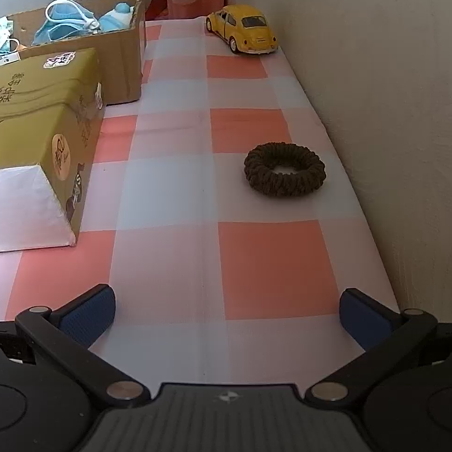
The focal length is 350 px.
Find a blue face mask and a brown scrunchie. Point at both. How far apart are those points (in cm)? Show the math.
Blue face mask: pixel (68, 19), depth ≈ 21.6 cm
Brown scrunchie: pixel (264, 158), depth ≈ 20.3 cm
Difference across the image ≈ 18.4 cm
Depth difference = 21.6 - 20.3 = 1.3 cm
Straight-line distance = √(difference across the image² + depth difference²) = √(18.4² + 1.3²) = 18.4 cm
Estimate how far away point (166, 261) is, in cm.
16.7
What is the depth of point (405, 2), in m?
0.133
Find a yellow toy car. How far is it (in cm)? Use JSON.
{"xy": [241, 26], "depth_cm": 32.3}
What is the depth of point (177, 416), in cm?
5.0
